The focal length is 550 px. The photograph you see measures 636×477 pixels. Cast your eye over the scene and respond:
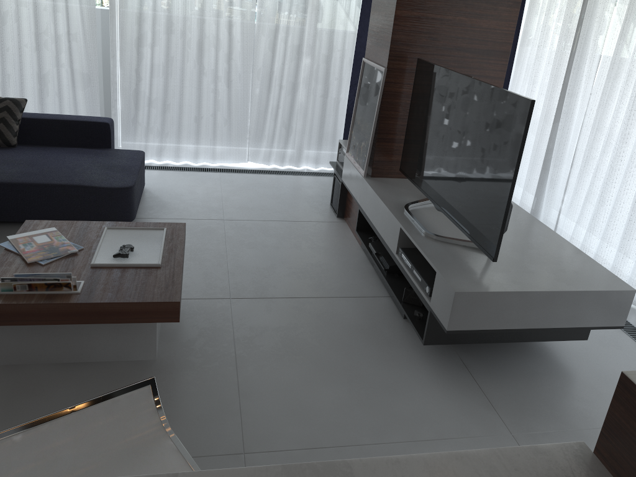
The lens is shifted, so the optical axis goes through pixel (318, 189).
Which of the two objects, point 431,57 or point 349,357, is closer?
point 349,357

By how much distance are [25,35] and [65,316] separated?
3186mm

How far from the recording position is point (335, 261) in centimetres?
350

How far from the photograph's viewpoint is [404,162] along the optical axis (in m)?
3.41

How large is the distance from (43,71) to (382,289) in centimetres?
335

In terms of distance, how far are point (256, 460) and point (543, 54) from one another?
3.66 m

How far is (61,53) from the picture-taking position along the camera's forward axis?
14.9ft

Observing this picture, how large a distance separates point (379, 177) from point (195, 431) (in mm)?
2002

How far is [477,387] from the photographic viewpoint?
2471mm

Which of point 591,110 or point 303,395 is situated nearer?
point 303,395

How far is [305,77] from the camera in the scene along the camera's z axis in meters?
4.96

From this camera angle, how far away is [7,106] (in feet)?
12.9

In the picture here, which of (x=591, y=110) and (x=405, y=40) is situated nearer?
(x=405, y=40)

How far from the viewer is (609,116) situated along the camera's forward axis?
359 centimetres

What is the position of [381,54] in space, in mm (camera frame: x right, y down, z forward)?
(398, -845, 3430)

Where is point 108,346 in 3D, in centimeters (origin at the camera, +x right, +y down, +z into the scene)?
(-90, 67, 235)

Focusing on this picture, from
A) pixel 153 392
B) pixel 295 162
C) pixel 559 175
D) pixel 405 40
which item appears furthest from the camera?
pixel 295 162

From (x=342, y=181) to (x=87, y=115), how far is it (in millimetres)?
2370

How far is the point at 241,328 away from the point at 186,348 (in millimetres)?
299

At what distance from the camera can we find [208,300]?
2909 millimetres

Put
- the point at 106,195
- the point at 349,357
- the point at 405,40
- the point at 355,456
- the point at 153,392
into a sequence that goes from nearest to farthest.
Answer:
the point at 153,392 → the point at 355,456 → the point at 349,357 → the point at 405,40 → the point at 106,195

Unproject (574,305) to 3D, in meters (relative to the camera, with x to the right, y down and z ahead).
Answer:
(1.12, 0.51, 2.39)

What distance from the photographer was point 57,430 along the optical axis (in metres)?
1.15
